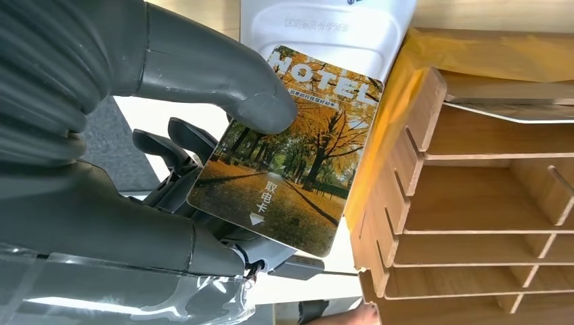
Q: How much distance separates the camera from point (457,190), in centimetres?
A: Estimated at 21.7 cm.
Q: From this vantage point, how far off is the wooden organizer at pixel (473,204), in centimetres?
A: That's 20.7 cm.
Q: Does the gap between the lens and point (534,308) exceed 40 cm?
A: No
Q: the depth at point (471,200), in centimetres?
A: Maybe 20.9 cm.
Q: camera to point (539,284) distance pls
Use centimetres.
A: Looks like 20.7 cm.
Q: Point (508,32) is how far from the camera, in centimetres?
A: It's about 18.7 cm away.
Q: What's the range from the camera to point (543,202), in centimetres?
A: I'd say 19.2 cm.
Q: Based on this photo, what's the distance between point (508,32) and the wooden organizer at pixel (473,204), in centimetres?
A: 11.6 cm or so.
